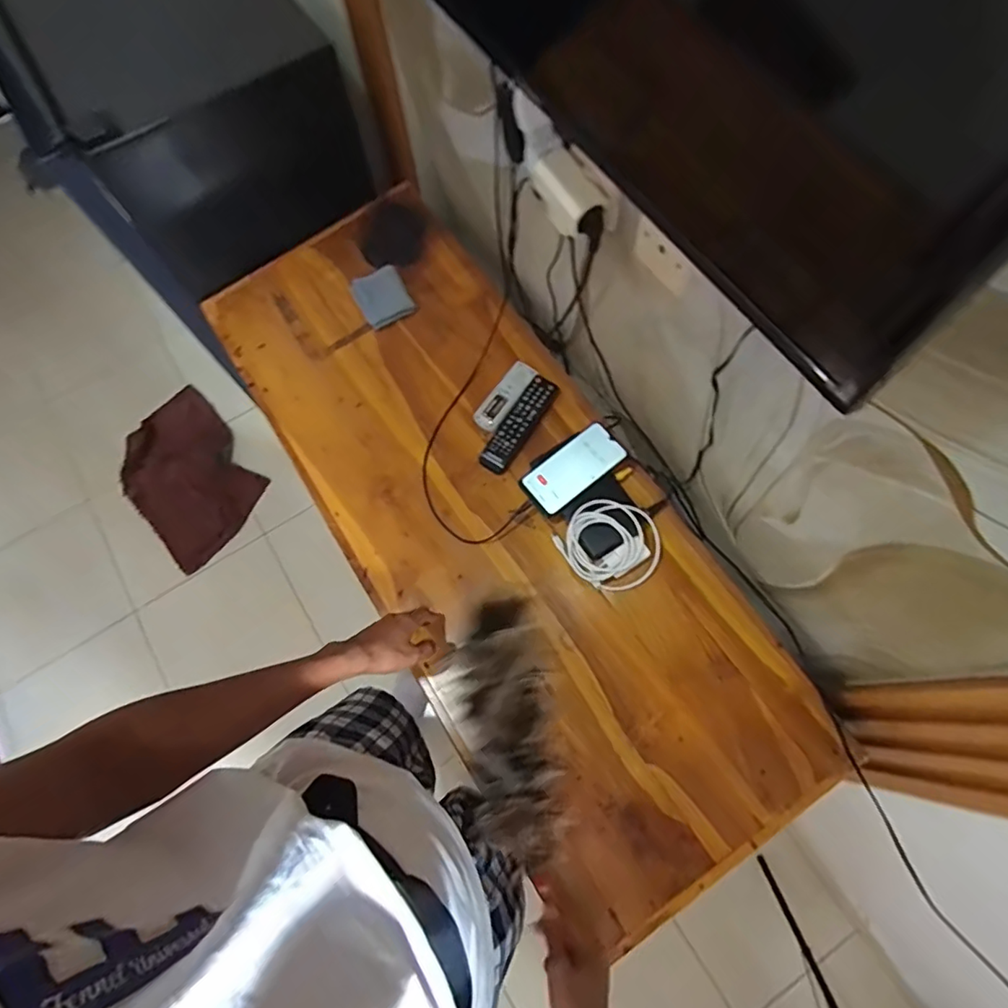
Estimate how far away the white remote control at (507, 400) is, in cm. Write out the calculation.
Opposite edges: (528, 365), (479, 427)
True span across the line of sight ≈ 12.4 cm
Span in pixels = √((528 - 479)² + (427 - 365)²) = 79 px
Focal length ≈ 560 px
Depth = focal length × true span / span in pixels = 560 × 12.4 / 79 = 87.9 cm
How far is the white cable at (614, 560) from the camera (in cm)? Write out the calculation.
Opposite edges: (552, 542), (661, 542)
True span across the line of sight ≈ 15.4 cm
Span in pixels = 661 - 552 = 109 px
Depth = focal length × true span / span in pixels = 560 × 15.4 / 109 = 79.1 cm
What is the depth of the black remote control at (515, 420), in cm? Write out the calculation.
Opposite edges: (550, 380), (487, 470)
True span across the line of sight ≈ 16.9 cm
Span in pixels = √((550 - 487)² + (470 - 380)²) = 110 px
Depth = focal length × true span / span in pixels = 560 × 16.9 / 110 = 86.0 cm
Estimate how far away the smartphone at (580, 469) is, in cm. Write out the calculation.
Opposite edges: (532, 500), (612, 437)
True span across the line of sight ≈ 14.7 cm
Span in pixels = √((612 - 532)² + (500 - 437)²) = 102 px
Depth = focal length × true span / span in pixels = 560 × 14.7 / 102 = 80.7 cm
